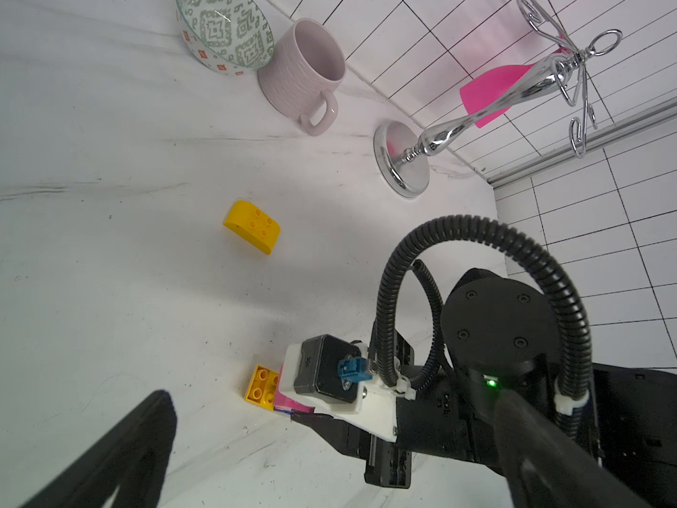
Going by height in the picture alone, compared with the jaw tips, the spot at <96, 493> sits lower.
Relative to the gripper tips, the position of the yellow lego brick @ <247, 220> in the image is higher.
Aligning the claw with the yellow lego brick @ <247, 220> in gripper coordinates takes 90mm to the left and 70mm down.
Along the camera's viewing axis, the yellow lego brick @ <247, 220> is 359mm out.
